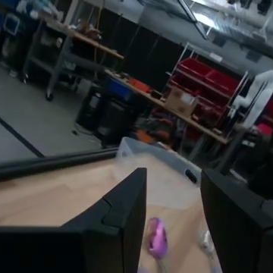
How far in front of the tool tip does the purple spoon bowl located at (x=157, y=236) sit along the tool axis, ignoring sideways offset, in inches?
Something like 8.3 in.
